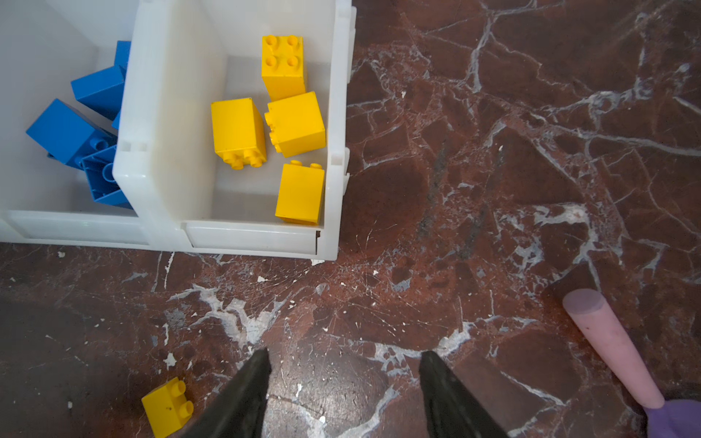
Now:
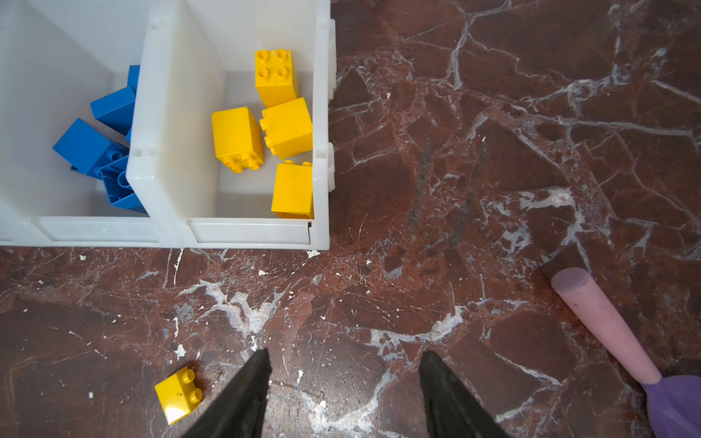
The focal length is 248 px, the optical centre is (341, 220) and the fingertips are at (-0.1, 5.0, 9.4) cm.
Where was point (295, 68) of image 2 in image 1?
[306, 58]
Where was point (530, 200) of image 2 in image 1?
[544, 215]
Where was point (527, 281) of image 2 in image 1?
[537, 299]
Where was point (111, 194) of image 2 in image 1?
[95, 188]
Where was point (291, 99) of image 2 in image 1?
[301, 93]
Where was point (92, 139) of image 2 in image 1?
[73, 124]
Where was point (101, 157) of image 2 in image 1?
[83, 146]
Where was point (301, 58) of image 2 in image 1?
[312, 48]
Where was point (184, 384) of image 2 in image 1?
[174, 397]
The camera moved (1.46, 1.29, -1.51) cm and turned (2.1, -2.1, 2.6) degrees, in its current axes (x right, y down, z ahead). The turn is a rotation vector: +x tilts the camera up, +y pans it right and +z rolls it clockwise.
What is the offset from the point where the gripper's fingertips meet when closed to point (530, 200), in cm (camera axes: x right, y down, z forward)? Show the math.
Same point in image 1: (544, 215)
Lens distortion: small
Without the rotation = (544, 215) rotated by (-2.1, 2.1, -2.6) degrees = (559, 214)
Shift in x = 559 - 530 = 29 px
Pixels from centre = 559 - 341 = 218 px
Depth = (focal length * move right - pixels from centre * move ahead) / shift = (248 * 1.46 - 218 * (-1.51)) / 29 = (362.08 - (-329.18)) / 29 = 691.26 / 29 = 23.8 cm
Right of the camera = (x - centre x) * depth / focal length = (530 - 341) * 23.8 / 248 = 18.1 cm
Down from the camera = (y - centre y) * depth / focal length = (200 - 220) * 23.8 / 248 = -1.9 cm
Offset = (right, down, depth) - fingertips = (18.1, -1.9, 23.8) - (-0.1, 5.0, 9.4) = (18.2, -6.9, 14.4) cm
If I closed now, would that point be between the fingertips? no
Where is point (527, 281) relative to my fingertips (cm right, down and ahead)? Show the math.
Same point in image 1: (537, 299)
Lens distortion: small
Without the rotation = (537, 299) rotated by (-2.1, 2.1, -2.6) degrees = (559, 302)
Shift in x = 559 - 527 = 32 px
Pixels from centre = 559 - 341 = 218 px
Depth = (focal length * move right - pixels from centre * move ahead) / shift = (248 * 1.46 - 218 * (-1.51)) / 32 = (362.08 - (-329.18)) / 32 = 691.26 / 32 = 21.6 cm
Right of the camera: about 16.2 cm
Down from the camera: about 5.0 cm
Offset = (right, down, depth) - fingertips = (16.2, 5.0, 21.6) - (-0.1, 5.0, 9.4) = (16.3, 0.0, 12.2) cm
If I closed now, would that point be between the fingertips? no
